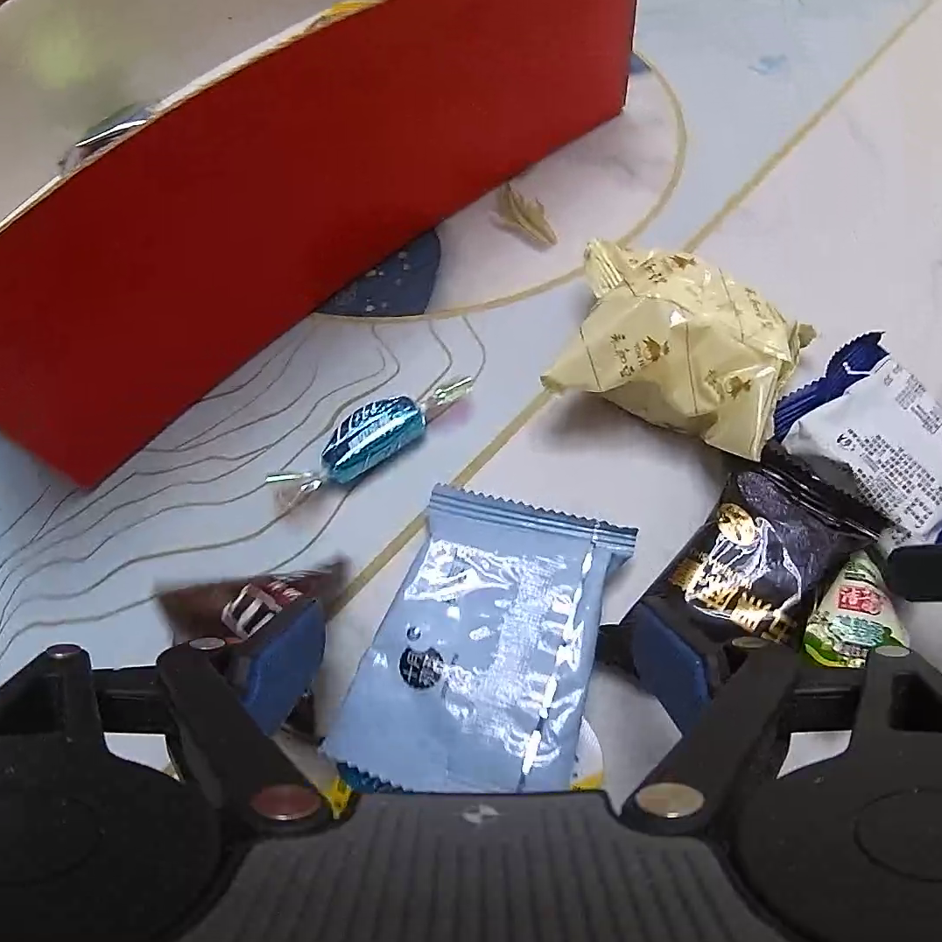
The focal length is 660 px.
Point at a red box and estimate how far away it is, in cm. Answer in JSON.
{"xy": [123, 285], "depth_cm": 16.1}
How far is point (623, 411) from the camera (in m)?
0.211
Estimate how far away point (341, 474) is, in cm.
19.9
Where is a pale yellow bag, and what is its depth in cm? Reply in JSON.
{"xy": [687, 348], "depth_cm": 17.8}
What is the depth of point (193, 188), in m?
0.155
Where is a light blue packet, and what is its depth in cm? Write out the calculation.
Location: (468, 688)
Edges: (382, 621), (587, 677)
Span in the image = √((587 - 382)² + (677 - 621)²) = 213 px
Actual span ≈ 5.4 cm
Depth = focal length × actual span / span in the image = 660 × 5.4 / 213 = 16.7 cm
